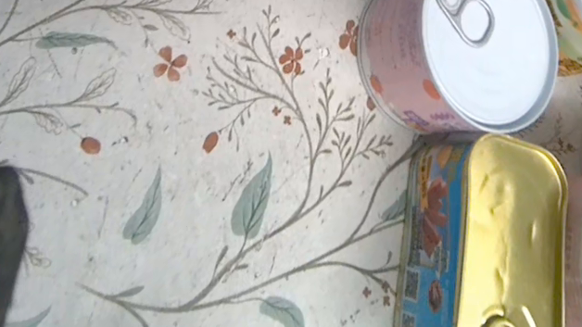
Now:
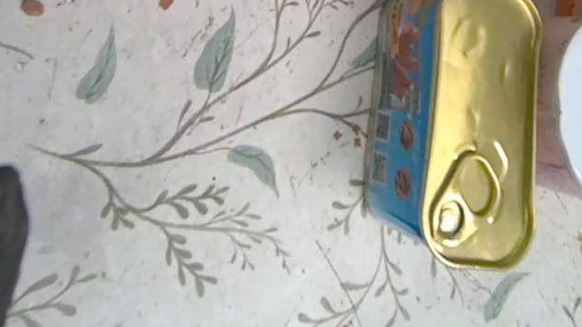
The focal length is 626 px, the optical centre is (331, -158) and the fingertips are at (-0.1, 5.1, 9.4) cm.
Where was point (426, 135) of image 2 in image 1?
[454, 296]
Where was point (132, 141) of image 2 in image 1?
[171, 285]
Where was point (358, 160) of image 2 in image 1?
[386, 320]
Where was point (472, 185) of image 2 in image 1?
out of view
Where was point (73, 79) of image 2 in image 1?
[121, 218]
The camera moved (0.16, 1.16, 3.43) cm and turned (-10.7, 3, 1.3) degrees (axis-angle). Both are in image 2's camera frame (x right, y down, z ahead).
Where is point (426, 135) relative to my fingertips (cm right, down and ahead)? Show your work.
Match in image 1: (454, 296)
Lens distortion: small
Corrected for the turn = (454, 296) rotated by (10.7, -3, -1.3) degrees = (417, 132)
Disparity in x = 417 − 426 = -9 px, too small to triangulate
Depth by eye ≈ 24.3 cm
Right of the camera ≈ 3.7 cm
Down from the camera ≈ 10.6 cm
Offset = (right, down, depth) − fingertips = (3.7, 10.6, 24.3) − (-0.1, 5.1, 9.4) = (3.8, 5.5, 14.9) cm
Would the fingertips close on that exact spot? no
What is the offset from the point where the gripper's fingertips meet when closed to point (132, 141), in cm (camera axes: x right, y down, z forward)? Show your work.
Match in image 1: (171, 285)
Lens distortion: small
Corrected for the turn = (171, 285) rotated by (10.7, -3, -1.3) degrees = (162, 136)
Disparity in x = 162 − 132 = 30 px
Pixels from centre = 162 − 331 = -169 px
Depth = (focal length × move right − pixels from centre × move ahead) ÷ disparity = (626 × 0.16 − (-169) × 3.43) ÷ 30 = (100.16 − (-579.67)) ÷ 30 = 679.83 ÷ 30 = 22.7 cm
Right of the camera ≈ -7.3 cm
Down from the camera ≈ 10.2 cm
Offset = (right, down, depth) − fingertips = (-7.3, 10.2, 22.7) − (-0.1, 5.1, 9.4) = (-7.2, 5.1, 13.3) cm
Would the fingertips close on that exact spot? no
